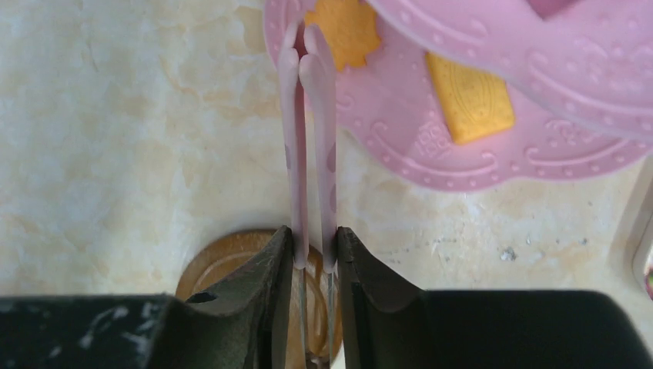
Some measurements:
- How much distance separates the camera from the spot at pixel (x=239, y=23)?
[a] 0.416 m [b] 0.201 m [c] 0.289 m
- b
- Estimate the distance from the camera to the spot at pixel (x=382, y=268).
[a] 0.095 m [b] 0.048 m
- a
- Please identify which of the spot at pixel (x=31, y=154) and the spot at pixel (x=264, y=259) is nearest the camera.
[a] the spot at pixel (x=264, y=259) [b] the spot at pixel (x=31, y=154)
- a
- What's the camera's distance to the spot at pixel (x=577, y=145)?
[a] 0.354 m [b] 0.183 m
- b
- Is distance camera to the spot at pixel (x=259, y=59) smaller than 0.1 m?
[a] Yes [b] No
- b
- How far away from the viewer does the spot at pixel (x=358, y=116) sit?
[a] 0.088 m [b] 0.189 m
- b
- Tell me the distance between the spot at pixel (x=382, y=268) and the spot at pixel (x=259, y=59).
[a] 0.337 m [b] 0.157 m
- b
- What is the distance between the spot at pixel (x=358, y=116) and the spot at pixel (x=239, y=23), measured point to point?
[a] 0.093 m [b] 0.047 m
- a
